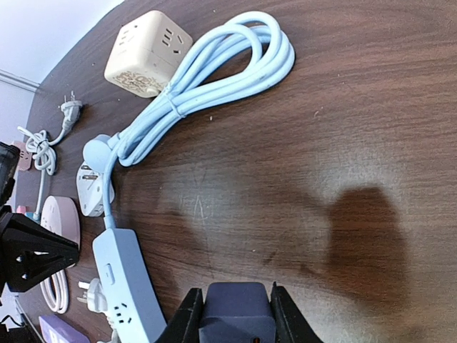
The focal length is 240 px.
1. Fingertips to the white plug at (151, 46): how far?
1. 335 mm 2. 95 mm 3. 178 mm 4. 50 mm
3
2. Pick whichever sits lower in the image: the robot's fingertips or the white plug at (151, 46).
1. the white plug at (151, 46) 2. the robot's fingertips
2
